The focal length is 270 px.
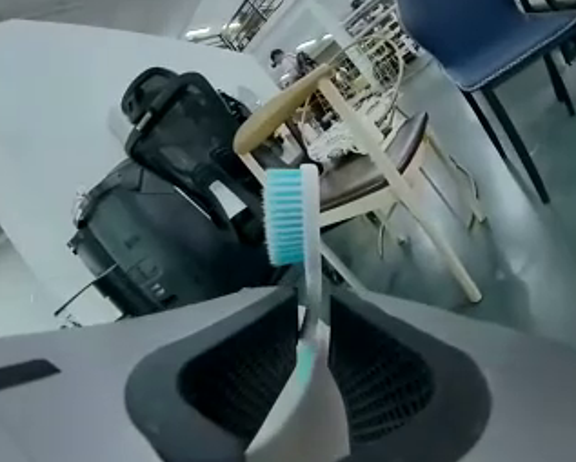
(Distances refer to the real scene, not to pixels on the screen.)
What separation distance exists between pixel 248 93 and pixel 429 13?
144.46 inches

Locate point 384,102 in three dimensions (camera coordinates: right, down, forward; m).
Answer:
(0.307, -0.398, 0.772)

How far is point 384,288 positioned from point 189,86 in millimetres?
994

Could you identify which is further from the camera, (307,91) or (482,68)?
(482,68)

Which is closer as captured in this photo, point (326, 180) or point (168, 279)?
point (326, 180)

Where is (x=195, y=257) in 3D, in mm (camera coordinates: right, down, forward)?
(-475, 146, 1435)

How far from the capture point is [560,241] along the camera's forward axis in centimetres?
53.1

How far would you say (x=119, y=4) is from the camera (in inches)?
178.82

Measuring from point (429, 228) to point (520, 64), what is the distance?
1.536 feet

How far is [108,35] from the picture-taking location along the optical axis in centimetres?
263.5

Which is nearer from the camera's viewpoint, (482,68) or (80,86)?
(482,68)

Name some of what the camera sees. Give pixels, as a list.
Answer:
- toothbrush [297,242]

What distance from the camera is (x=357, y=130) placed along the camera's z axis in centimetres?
48.3

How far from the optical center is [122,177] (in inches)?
51.17

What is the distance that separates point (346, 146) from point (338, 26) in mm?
5381

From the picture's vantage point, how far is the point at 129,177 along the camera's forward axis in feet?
4.312

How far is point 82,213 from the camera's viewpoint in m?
1.340

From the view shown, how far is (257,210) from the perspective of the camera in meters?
1.077
